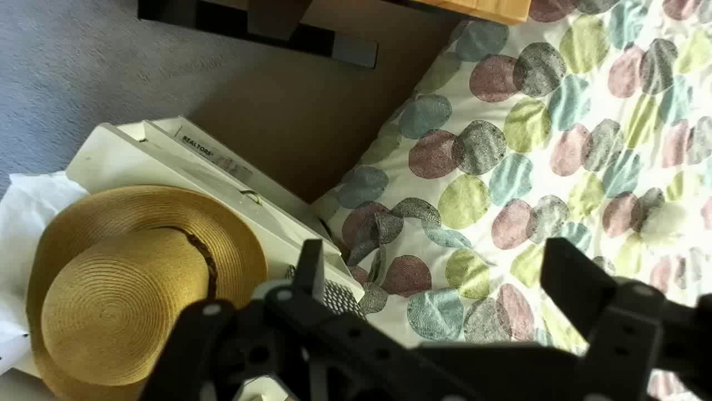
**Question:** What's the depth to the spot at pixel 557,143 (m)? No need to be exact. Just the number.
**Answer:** 1.00

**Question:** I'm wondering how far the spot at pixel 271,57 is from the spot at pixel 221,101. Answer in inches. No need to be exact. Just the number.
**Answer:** 8

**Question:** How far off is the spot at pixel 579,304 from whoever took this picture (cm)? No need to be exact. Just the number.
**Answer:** 13

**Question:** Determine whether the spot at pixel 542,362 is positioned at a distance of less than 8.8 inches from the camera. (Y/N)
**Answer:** Y

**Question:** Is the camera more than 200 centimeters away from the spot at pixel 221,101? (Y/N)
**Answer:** N

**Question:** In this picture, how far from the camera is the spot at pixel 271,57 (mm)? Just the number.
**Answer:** 1245

